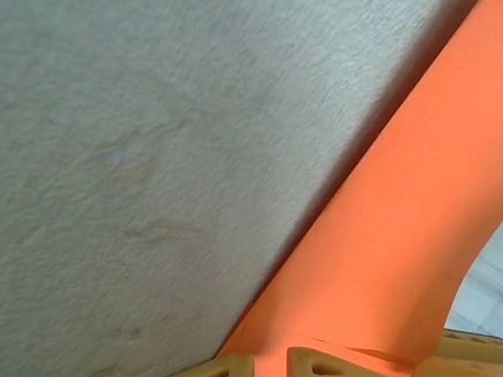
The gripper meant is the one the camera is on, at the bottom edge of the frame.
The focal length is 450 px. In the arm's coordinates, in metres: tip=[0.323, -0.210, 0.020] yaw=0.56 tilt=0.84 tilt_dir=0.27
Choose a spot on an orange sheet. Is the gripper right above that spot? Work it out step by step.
Orange sheet: pixel (371, 281)
Spot straight below the gripper: (262, 363)
Offset right in the picture: about 0.035 m
Offset up in the picture: about 0.001 m
Picture right, in the arm's axes = (cos(yaw), sin(yaw)) = (cos(0.56), sin(0.56)) = (0.847, 0.531)
Picture up, in the arm's axes = (-sin(yaw), cos(yaw)) = (-0.531, 0.847)
Move = offset right * picture right + offset up * picture up = 0.035 * (0.847, 0.531) + 0.001 * (-0.531, 0.847) = (0.029, 0.019) m
New position = tip + move = (0.323, -0.210) + (0.029, 0.019) = (0.352, -0.191) m
Length of the move = sqrt(0.029^2 + 0.019^2) = 0.035 m
Lined up (within 0.02 m)? 0.035 >= 0.02, so no
